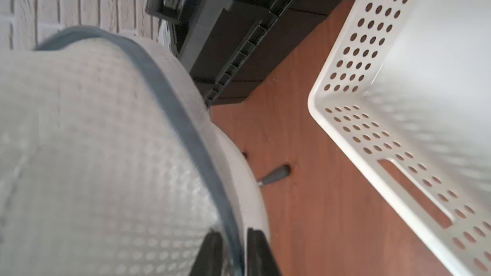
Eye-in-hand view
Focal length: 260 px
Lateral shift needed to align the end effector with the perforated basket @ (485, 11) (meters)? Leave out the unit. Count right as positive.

0.212

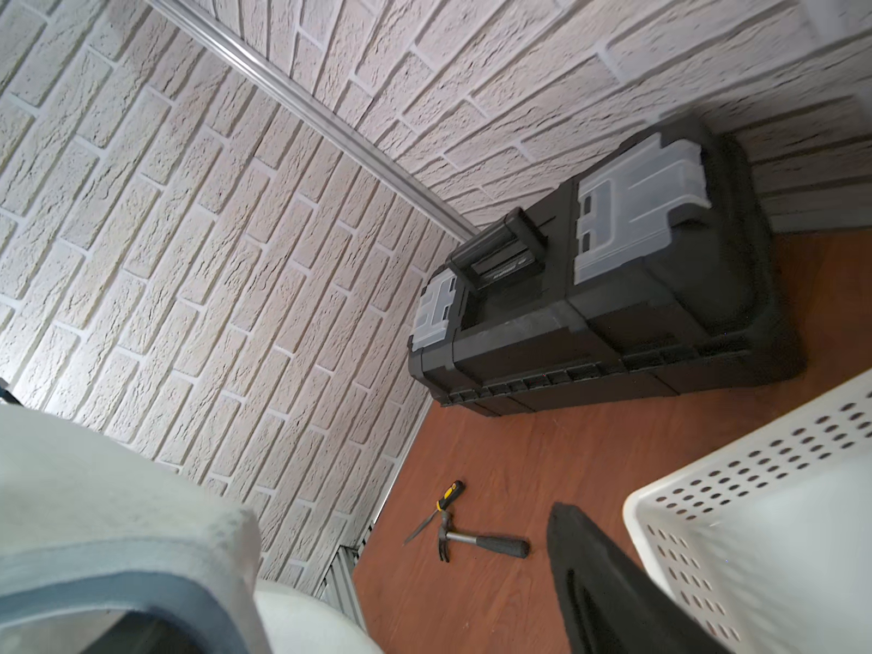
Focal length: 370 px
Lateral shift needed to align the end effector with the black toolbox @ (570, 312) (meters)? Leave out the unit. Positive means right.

0.150

